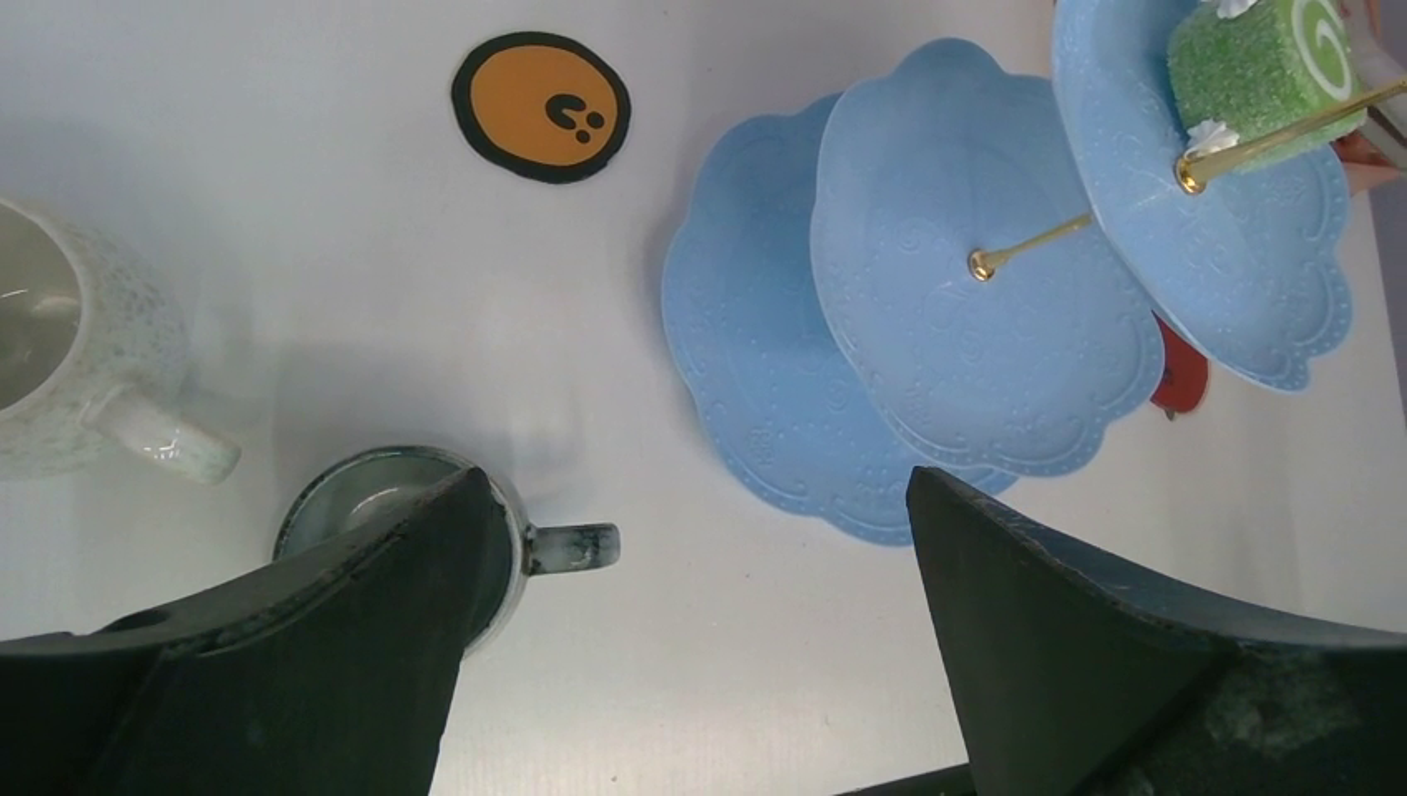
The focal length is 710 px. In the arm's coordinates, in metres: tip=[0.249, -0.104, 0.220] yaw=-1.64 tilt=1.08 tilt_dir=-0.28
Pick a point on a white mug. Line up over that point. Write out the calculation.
White mug: pixel (90, 324)
Where the gripper would land: (541, 503)
Gap right in the picture ~ -0.152 m
Gap up in the picture ~ 0.053 m
Picture right, in the arm's axes = (cos(yaw), sin(yaw)) = (cos(-1.64), sin(-1.64)) = (-0.069, -0.998)
Picture up, in the arm's axes = (-sin(yaw), cos(yaw)) = (0.998, -0.069)
Move = gap right * picture right + gap up * picture up = -0.152 * (-0.069, -0.998) + 0.053 * (0.998, -0.069) = (0.063, 0.148) m
New position = tip + move = (0.249, -0.104) + (0.063, 0.148) = (0.312, 0.044) m
Length of the move = sqrt(0.063**2 + 0.148**2) = 0.161 m
Lined up already (within 0.02 m)? 0.161 >= 0.02, so no
